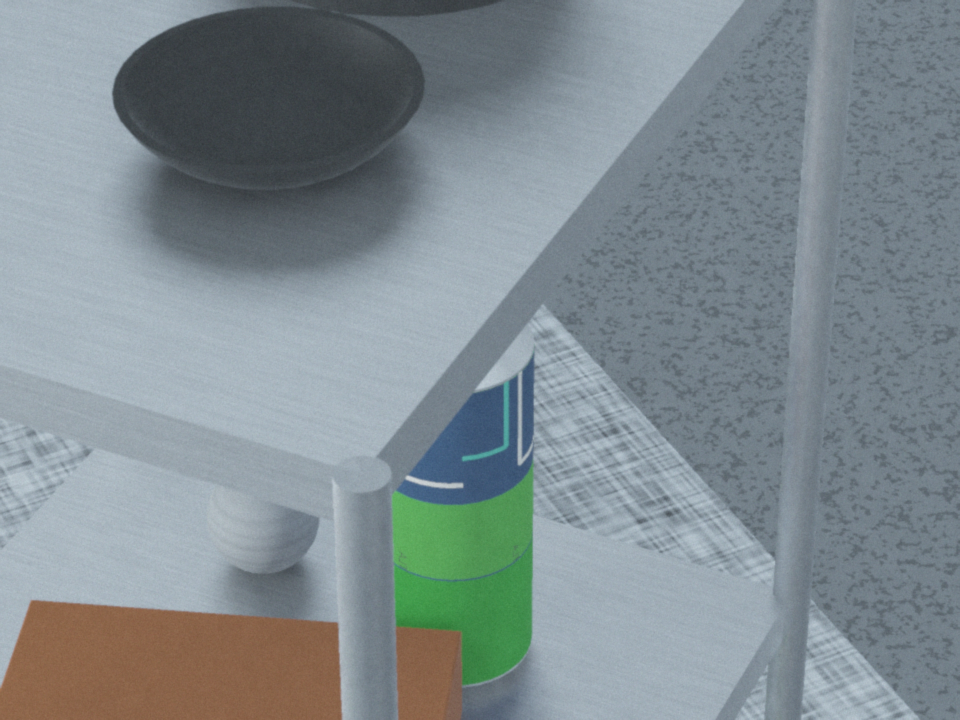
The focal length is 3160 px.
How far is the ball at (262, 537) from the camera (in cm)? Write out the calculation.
True size ≈ 3.7 cm
Opposite edges: (207, 520), (307, 551)
Size in the image = √((307 − 207)² + (551 − 520)²) = 105 px
Distance from the camera = focal length × true size ÷ size in the image = 3160 × 3.7 ÷ 105 = 111.4 cm
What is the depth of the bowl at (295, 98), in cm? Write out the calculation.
True size ≈ 7.9 cm
Opposite edges: (113, 98), (421, 98)
Size in the image = 421 − 113 = 308 px
Distance from the camera = focal length × true size ÷ size in the image = 3160 × 7.9 ÷ 308 = 81.1 cm
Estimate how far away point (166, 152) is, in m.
0.790
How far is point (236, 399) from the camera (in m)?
0.738
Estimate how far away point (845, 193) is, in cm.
310.2
